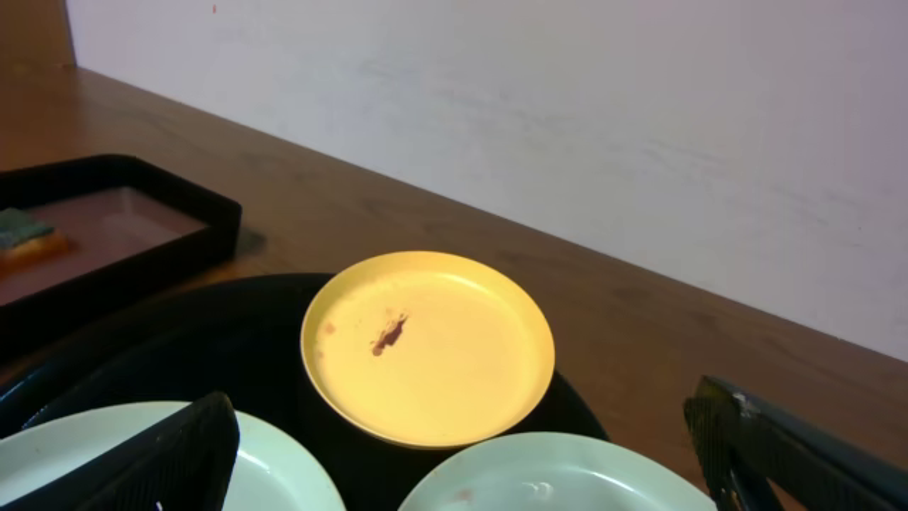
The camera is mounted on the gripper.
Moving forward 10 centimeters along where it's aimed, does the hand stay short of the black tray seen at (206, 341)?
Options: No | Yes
Yes
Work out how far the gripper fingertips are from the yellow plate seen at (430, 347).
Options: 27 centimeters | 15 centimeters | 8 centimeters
27 centimeters
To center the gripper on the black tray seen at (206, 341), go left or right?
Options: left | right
left
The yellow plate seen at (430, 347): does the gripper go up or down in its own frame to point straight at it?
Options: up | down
down
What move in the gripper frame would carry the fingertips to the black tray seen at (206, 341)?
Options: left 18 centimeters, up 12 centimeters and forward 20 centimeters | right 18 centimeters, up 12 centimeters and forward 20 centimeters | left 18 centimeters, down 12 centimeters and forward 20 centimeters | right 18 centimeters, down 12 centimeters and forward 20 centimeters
left 18 centimeters, down 12 centimeters and forward 20 centimeters
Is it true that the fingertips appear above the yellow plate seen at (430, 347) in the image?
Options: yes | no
no
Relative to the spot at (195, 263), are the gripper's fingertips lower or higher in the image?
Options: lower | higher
lower
